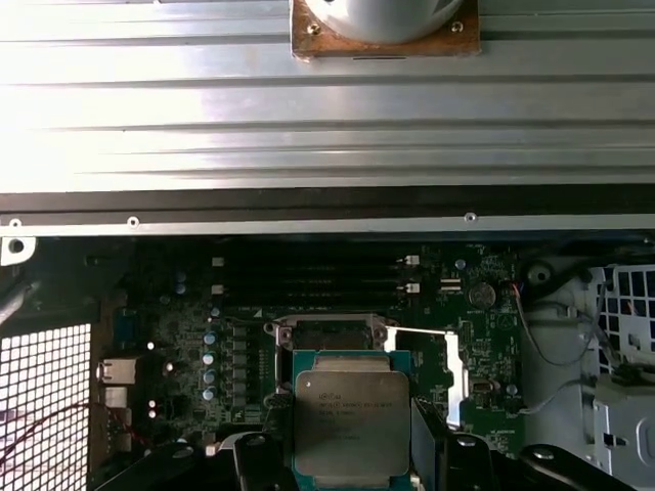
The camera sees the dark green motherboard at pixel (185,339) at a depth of 0.311 metres.
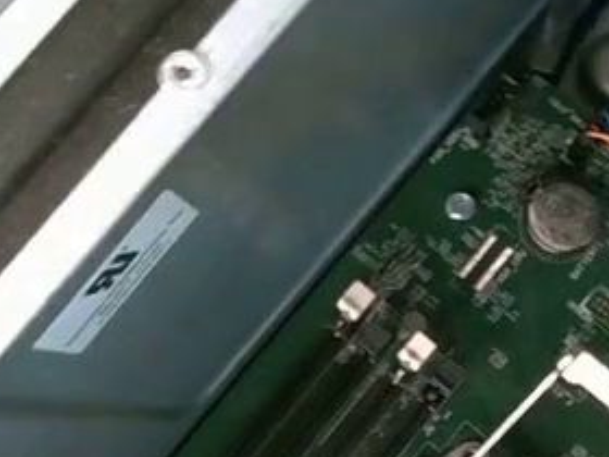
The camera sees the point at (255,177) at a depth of 0.155 metres.
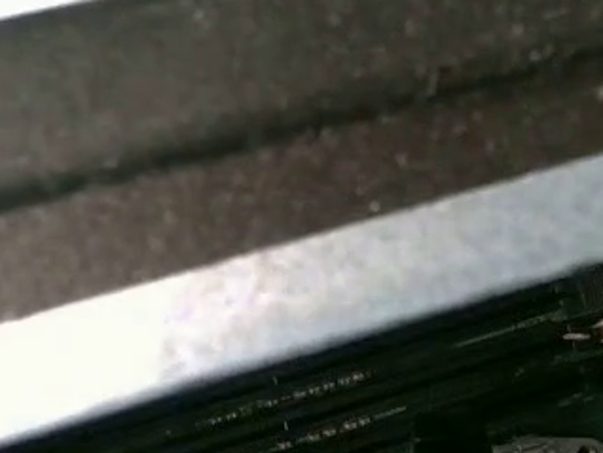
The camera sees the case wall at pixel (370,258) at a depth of 0.036 metres.
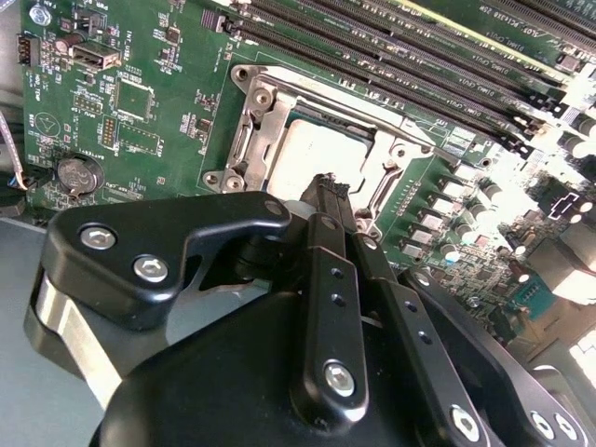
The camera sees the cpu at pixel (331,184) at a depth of 0.156 metres.
